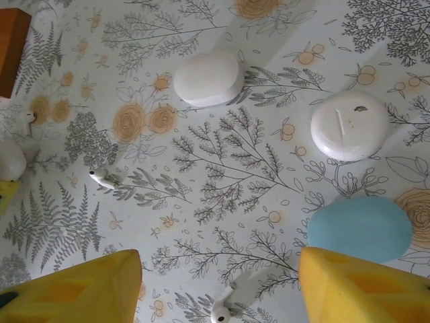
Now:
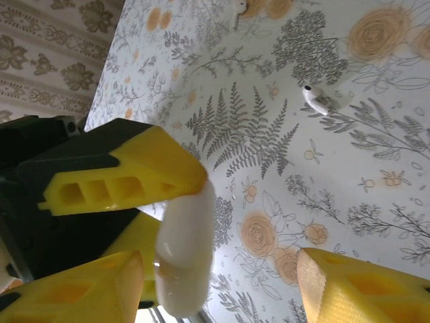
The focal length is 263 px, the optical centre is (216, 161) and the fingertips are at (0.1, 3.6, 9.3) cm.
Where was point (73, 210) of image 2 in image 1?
out of view
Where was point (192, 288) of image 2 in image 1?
out of view
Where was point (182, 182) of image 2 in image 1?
out of view
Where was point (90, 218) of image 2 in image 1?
out of view
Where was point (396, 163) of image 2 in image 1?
[166, 208]
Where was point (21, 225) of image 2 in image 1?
out of view
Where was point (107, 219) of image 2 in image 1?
out of view
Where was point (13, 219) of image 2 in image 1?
out of view
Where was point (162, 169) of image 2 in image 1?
out of view
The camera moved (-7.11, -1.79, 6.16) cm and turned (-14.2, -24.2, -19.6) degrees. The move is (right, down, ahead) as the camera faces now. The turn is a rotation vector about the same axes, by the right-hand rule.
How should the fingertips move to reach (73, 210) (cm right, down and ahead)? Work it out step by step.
Same point in image 1: out of view, so can't triangulate
Depth by eye: about 10.9 cm
Right of the camera = (x - centre x) * depth / focal length = (73 - 216) * 10.9 / 263 = -5.9 cm
Down from the camera = (y - centre y) * depth / focal length = (210 - 161) * 10.9 / 263 = 2.0 cm
Offset = (right, down, depth) - fingertips = (-5.9, 2.0, 10.9) - (0.1, 3.6, 9.3) = (-6.0, -1.6, 1.6) cm
Would closing now pinch that exact spot? no
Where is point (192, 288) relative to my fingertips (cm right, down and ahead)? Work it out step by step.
Same point in image 1: out of view, so can't triangulate
Depth by eye: about 9.4 cm
Right of the camera = (x - centre x) * depth / focal length = (192 - 216) * 9.4 / 263 = -0.9 cm
Down from the camera = (y - centre y) * depth / focal length = (288 - 161) * 9.4 / 263 = 4.5 cm
Offset = (right, down, depth) - fingertips = (-0.9, 4.5, 9.4) - (0.1, 3.6, 9.3) = (-1.0, 0.9, 0.1) cm
Would closing now pinch that exact spot? yes
